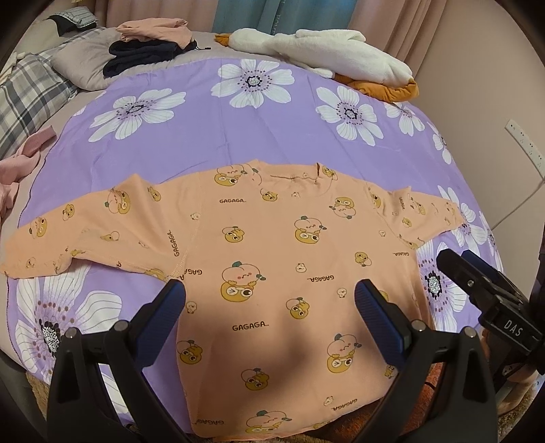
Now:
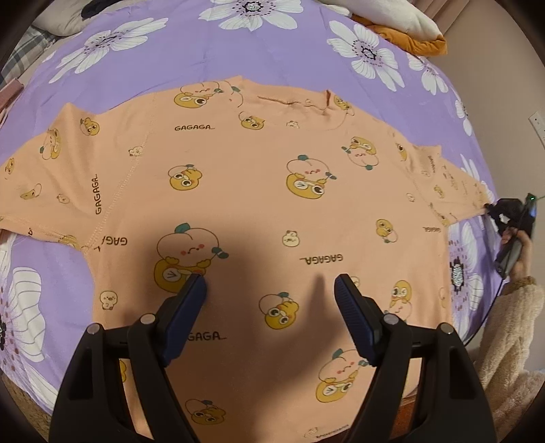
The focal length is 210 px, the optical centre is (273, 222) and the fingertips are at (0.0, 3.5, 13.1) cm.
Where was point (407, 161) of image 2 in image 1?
[381, 207]
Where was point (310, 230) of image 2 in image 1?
[312, 262]
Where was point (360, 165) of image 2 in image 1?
[343, 216]
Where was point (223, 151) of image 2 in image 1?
[254, 217]
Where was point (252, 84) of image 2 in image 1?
[265, 165]
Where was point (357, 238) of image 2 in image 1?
[342, 265]
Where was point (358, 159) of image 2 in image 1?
[341, 212]
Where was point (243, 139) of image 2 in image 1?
[265, 208]
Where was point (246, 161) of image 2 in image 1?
[269, 223]
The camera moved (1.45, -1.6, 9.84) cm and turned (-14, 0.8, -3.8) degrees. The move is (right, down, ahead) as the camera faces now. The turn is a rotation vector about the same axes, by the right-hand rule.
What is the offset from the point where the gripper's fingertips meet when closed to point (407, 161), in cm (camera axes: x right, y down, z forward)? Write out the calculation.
Match in image 1: (381, 207)
Lens distortion: too large to triangulate
Estimated depth ≈ 22.1 cm
Right of the camera ≈ 17.2 cm
Down from the camera ≈ -7.8 cm
From the fingertips = (right, down, depth) - fingertips = (17.2, -7.8, 22.1) - (0.0, 3.5, 13.1) = (17.2, -11.3, 9.0) cm
Would the fingertips close on that exact spot? no
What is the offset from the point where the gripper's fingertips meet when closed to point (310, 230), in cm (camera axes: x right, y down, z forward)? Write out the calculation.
Match in image 1: (312, 262)
Lens distortion: small
Corrected for the turn = (312, 262) rotated by (14, -0.8, 3.8) degrees = (307, 213)
Parallax in y = 213 - 230 = -17 px
Pixels from centre = 213 - 222 = -9 px
Depth = (focal length × move down - pixels from centre × move ahead) / parallax = (210 × (-1.6) - (-9) × 9.84) / (-17) = (-336 - (-88.56)) / (-17) = -247.44 / (-17) = 14.6 cm
Right of the camera = (x - centre x) × depth / focal length = (310 - 273) × 14.6 / 210 = 2.6 cm
Down from the camera = (y - centre y) × depth / focal length = (230 - 222) × 14.6 / 210 = 0.6 cm
From the fingertips = (right, down, depth) - fingertips = (2.6, 0.6, 14.6) - (0.0, 3.5, 13.1) = (2.6, -2.9, 1.5) cm
Would the fingertips close on that exact spot? no
